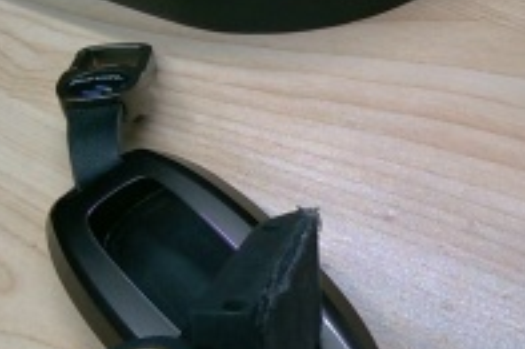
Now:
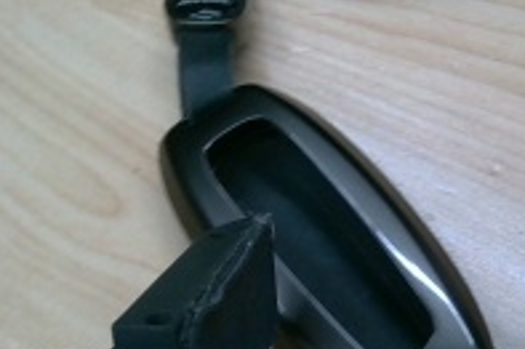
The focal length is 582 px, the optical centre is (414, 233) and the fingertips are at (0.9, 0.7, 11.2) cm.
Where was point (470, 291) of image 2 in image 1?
[367, 331]
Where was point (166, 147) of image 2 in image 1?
[53, 217]
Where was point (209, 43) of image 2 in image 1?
[97, 117]
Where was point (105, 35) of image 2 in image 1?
[15, 122]
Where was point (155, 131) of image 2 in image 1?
[49, 204]
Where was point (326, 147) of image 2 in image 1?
[214, 202]
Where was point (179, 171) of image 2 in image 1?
[63, 238]
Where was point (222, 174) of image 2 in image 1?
[113, 239]
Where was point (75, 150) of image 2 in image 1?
out of view
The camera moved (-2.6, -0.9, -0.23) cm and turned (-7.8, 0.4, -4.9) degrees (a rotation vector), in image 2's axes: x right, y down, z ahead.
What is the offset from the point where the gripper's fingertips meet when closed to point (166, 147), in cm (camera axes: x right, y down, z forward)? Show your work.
Same point in image 1: (53, 217)
Lens distortion: small
Without the rotation = (53, 217) rotated by (7.8, -0.4, 4.9) degrees = (47, 105)
Shift in x = 47 − 166 = -119 px
Pixels from centre = 47 − 414 = -367 px
Depth = (focal length × move right − pixels from centre × move ahead) ÷ shift = (582 × (-2.6) − (-367) × (-0.23)) ÷ (-119) = (-1513.2 − 84.41) ÷ (-119) = -1597.61 ÷ (-119) = 13.4 cm
Right of the camera = (x − centre x) × depth ÷ focal length = (166 − 414) × 13.4 ÷ 582 = -5.7 cm
Down from the camera = (y − centre y) × depth ÷ focal length = (147 − 233) × 13.4 ÷ 582 = -2.0 cm
From the fingertips = (right, down, depth) − fingertips = (-5.7, -2.0, 13.4) − (0.9, 0.7, 11.2) = (-6.6, -2.7, 2.2) cm
Between the fingers? no
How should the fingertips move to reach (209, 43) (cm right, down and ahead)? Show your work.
Same point in image 1: (97, 117)
Lens distortion: small
Without the rotation = (97, 117) rotated by (7.8, -0.4, 4.9) degrees = (94, 3)
Shift in x = 94 − 209 = -115 px
Pixels from centre = 94 − 414 = -320 px
Depth = (focal length × move right − pixels from centre × move ahead) ÷ shift = (582 × (-2.6) − (-320) × (-0.23)) ÷ (-115) = (-1513.2 − 73.6) ÷ (-115) = -1586.8 ÷ (-115) = 13.8 cm
Right of the camera = (x − centre x) × depth ÷ focal length = (209 − 414) × 13.8 ÷ 582 = -4.9 cm
Down from the camera = (y − centre y) × depth ÷ focal length = (43 − 233) × 13.8 ÷ 582 = -4.5 cm
From the fingertips = (right, down, depth) − fingertips = (-4.9, -4.5, 13.8) − (0.9, 0.7, 11.2) = (-5.8, -5.2, 2.6) cm
Between the fingers? no
